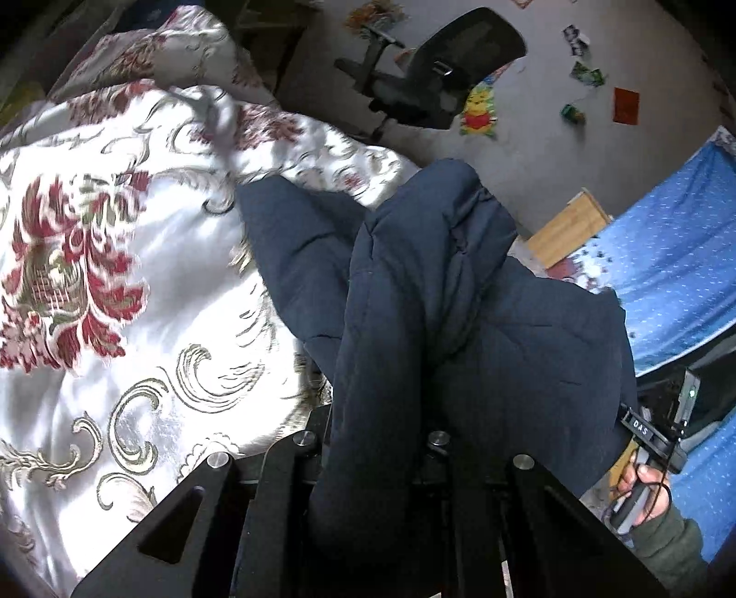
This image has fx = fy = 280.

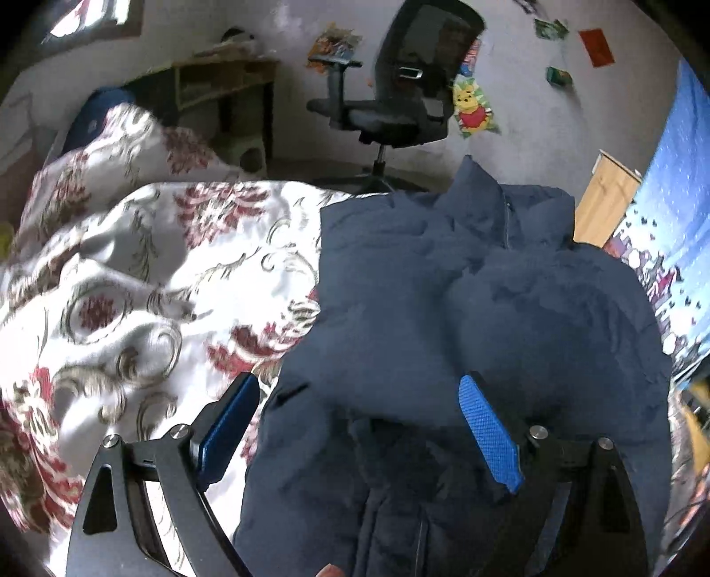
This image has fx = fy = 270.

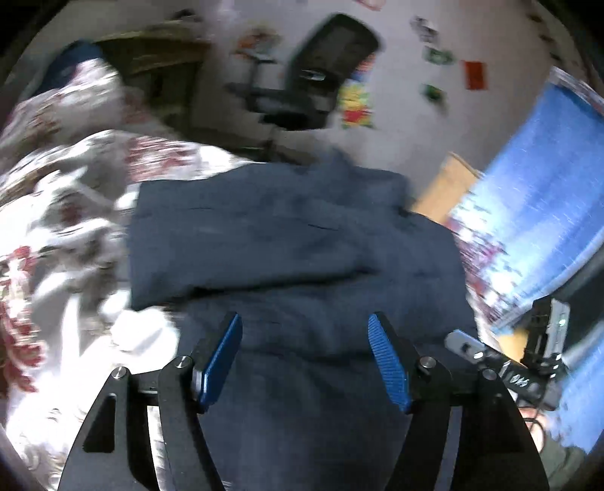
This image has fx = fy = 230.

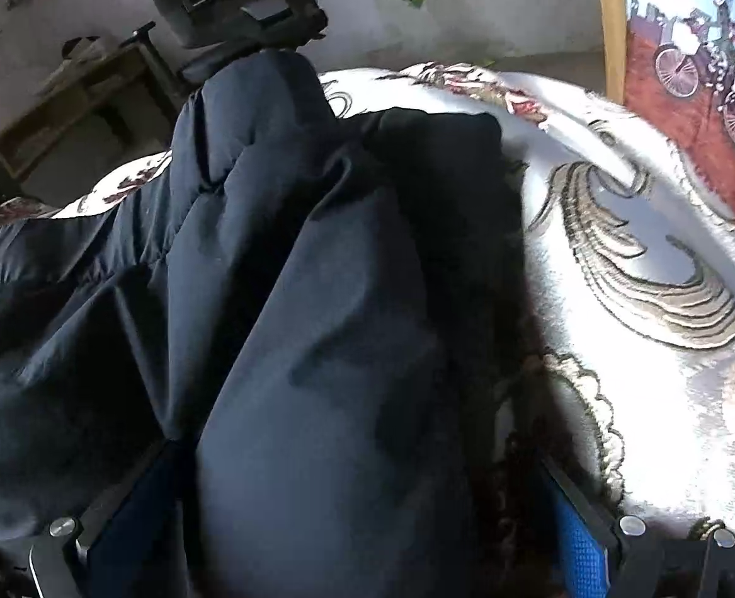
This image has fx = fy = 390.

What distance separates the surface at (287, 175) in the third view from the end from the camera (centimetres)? 144 cm
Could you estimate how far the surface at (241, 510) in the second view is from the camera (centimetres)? 12 cm
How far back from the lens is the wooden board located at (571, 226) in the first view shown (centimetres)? 114 cm
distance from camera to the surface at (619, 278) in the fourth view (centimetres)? 9 cm
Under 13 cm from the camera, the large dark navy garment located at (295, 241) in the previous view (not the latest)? No
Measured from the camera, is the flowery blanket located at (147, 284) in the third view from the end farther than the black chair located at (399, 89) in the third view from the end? No
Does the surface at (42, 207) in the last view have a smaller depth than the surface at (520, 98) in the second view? Yes
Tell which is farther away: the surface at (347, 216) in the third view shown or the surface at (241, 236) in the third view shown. The surface at (347, 216) in the third view shown
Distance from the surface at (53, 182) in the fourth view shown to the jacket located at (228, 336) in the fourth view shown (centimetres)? 168 cm
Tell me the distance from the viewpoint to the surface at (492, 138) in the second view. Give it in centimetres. 141 cm
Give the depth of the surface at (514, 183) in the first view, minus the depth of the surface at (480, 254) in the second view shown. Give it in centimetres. 156 cm
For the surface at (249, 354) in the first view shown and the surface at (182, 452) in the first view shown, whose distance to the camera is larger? The surface at (249, 354) in the first view shown
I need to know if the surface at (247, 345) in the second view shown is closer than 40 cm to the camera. Yes
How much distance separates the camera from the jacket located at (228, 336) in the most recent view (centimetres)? 9 cm
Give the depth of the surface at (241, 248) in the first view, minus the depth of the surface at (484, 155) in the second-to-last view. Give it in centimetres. -163 cm
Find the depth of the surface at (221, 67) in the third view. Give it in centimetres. 120 cm
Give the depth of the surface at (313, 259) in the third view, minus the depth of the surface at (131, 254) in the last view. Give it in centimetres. 16 cm
